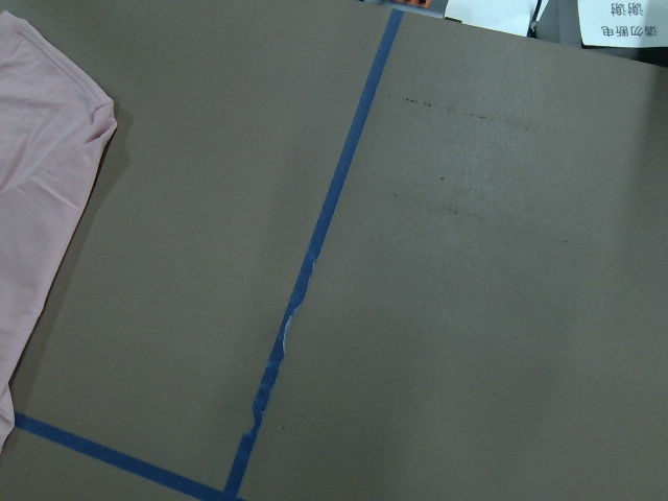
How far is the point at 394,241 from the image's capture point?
14.27 inches

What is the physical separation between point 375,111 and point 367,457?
260mm

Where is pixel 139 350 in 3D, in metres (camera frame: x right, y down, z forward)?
(-0.146, 0.075, 0.359)

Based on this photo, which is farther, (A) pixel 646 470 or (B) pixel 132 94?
(B) pixel 132 94

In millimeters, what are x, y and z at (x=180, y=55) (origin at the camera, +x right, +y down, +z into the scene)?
(-133, -166, 414)

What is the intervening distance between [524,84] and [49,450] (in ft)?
1.485

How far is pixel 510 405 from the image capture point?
33.0 centimetres

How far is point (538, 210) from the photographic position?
1.178 ft

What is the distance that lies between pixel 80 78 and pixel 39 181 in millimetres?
95

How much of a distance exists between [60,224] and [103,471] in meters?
0.191

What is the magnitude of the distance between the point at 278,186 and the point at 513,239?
18.2 centimetres

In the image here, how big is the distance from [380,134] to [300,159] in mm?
67

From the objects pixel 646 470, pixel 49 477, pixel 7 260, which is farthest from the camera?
pixel 7 260

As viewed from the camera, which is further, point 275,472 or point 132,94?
point 132,94

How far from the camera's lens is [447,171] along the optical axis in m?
0.371

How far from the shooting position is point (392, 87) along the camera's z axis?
39.1cm

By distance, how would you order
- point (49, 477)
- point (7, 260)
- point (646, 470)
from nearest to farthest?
1. point (646, 470)
2. point (49, 477)
3. point (7, 260)

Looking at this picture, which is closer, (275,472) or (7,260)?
(275,472)

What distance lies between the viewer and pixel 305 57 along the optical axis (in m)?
0.403

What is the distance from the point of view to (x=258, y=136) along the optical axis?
0.391 meters

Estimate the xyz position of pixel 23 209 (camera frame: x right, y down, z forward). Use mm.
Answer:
(-254, -32, 392)

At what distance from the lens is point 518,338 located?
340mm

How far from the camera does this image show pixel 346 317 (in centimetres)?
35.2
